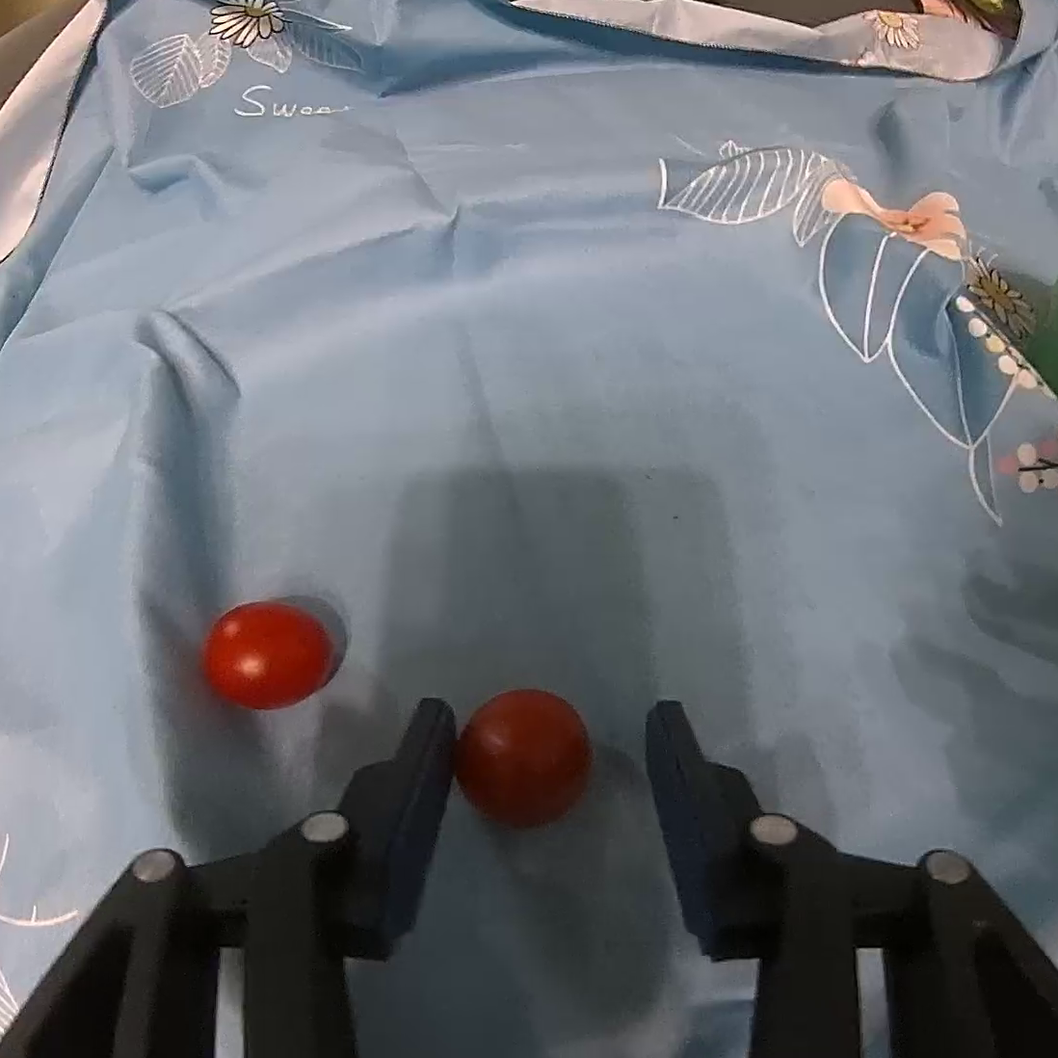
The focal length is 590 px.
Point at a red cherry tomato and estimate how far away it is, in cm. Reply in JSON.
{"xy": [523, 753], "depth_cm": 10.9}
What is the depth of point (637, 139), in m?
0.261
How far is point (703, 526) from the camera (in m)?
0.157
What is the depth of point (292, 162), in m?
0.196
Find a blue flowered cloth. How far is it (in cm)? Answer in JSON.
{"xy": [594, 362], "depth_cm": 18.3}
